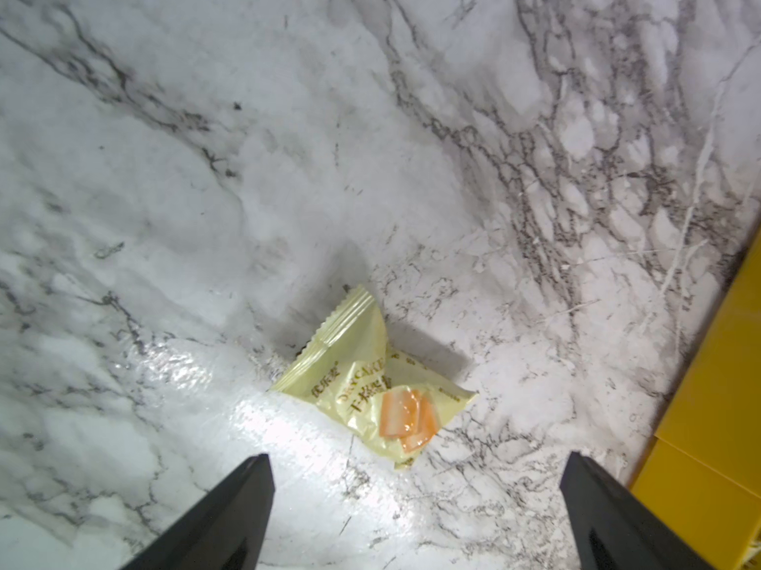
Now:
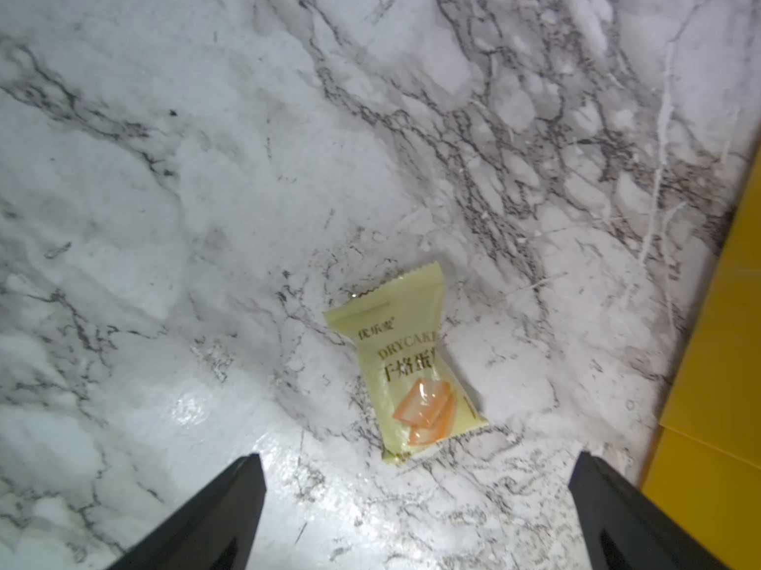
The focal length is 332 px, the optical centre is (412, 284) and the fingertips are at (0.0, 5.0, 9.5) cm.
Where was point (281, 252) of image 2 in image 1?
[343, 266]
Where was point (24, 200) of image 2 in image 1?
[70, 192]
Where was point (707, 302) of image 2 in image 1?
[711, 333]
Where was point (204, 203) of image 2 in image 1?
[267, 209]
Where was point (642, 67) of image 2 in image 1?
[694, 104]
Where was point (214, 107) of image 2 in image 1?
[282, 104]
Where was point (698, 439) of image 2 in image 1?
[687, 453]
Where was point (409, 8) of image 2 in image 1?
[489, 13]
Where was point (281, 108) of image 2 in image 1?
[351, 113]
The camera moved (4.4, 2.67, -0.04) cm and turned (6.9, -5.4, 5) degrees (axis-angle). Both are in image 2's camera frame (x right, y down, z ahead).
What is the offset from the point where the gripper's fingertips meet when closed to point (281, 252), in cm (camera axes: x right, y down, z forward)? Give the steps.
In image 1: (343, 266)
Lens distortion: small
Corrected for the turn = (343, 266) rotated by (-6.9, 5.4, -5) degrees = (375, 311)
Disparity in x = 375 - 281 = 94 px
Pixels from centre = 375 - 412 = -37 px
Depth = (focal length * move right - pixels from centre * move ahead) / disparity = (332 * 4.4 - (-37) * (-0.04)) / 94 = (1460.8 - 1.48) / 94 = 1459.32 / 94 = 15.5 cm
Right of the camera = (x - centre x) * depth / focal length = (281 - 412) * 15.5 / 332 = -6.1 cm
Down from the camera = (y - centre y) * depth / focal length = (252 - 284) * 15.5 / 332 = -1.5 cm
From the fingertips = (right, down, depth) - fingertips = (-6.1, -1.5, 15.5) - (0.0, 5.0, 9.5) = (-6.1, -6.5, 6.0) cm
Between the fingers? no
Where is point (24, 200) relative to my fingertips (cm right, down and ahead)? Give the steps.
In image 1: (70, 192)
Lens distortion: small
Corrected for the turn = (70, 192) rotated by (-6.9, 5.4, -5) degrees = (130, 265)
Disparity in x = 130 - 24 = 106 px
Pixels from centre = 130 - 412 = -282 px
Depth = (focal length * move right - pixels from centre * move ahead) / disparity = (332 * 4.4 - (-282) * (-0.04)) / 106 = (1460.8 - 11.28) / 106 = 1449.52 / 106 = 13.7 cm
Right of the camera ≈ -16.1 cm
Down from the camera ≈ -3.3 cm
From the fingertips = (right, down, depth) - fingertips = (-16.1, -3.3, 13.7) - (0.0, 5.0, 9.5) = (-16.1, -8.3, 4.2) cm
Between the fingers? no
